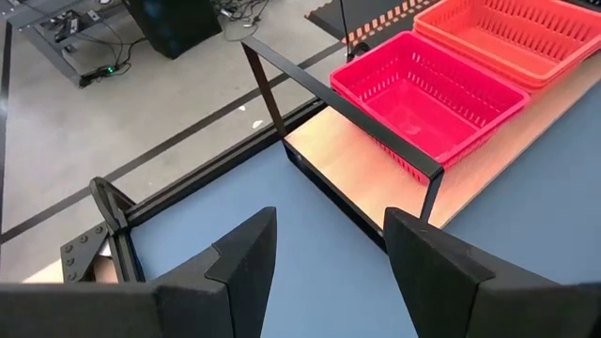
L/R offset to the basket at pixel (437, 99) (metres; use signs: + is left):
-0.141
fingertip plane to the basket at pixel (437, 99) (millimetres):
254
